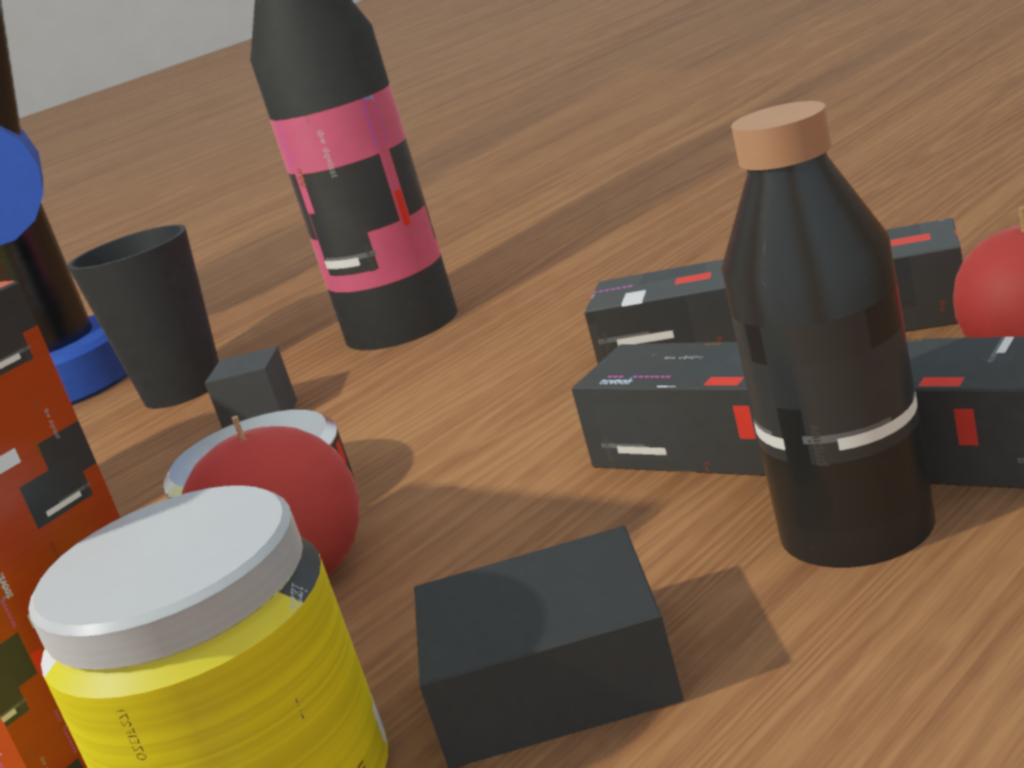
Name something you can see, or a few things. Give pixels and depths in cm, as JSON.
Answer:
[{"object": "cup", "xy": [151, 312], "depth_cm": 77.7}, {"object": "bottle", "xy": [823, 349], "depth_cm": 41.1}]

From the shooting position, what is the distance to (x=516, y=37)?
6.879 ft

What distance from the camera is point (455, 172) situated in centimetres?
123.4

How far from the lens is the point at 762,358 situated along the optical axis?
16.70 inches

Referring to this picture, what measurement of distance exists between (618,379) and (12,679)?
0.265m

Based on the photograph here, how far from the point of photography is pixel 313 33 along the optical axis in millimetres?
731

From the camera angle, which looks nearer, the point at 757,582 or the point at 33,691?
the point at 33,691

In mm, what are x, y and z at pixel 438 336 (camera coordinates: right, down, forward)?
(-46, -29, 793)

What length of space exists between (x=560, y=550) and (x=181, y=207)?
1.128m

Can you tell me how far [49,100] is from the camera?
11.238 ft

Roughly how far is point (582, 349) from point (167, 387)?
272 millimetres

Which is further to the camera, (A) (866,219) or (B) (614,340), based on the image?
(B) (614,340)

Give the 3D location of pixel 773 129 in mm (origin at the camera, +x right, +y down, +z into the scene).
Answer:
(81, -79, 398)

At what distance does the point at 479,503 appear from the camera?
56.5 centimetres

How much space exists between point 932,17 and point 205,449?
3.250 feet

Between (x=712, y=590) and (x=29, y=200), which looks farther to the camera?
(x=29, y=200)

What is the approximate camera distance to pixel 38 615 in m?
0.358

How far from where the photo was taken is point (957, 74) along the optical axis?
1057 mm
